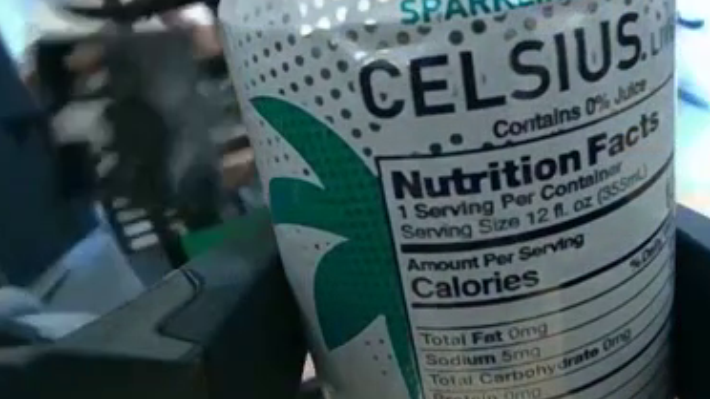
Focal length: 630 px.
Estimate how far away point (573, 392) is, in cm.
7.5
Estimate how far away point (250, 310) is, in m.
0.07
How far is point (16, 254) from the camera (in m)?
3.20
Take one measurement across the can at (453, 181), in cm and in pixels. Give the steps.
True size ≈ 4.9 cm
Endpoints: (267, 193), (671, 169)
Apparent size = sqrt((671 - 267)^2 + (193 - 169)^2) = 405 px
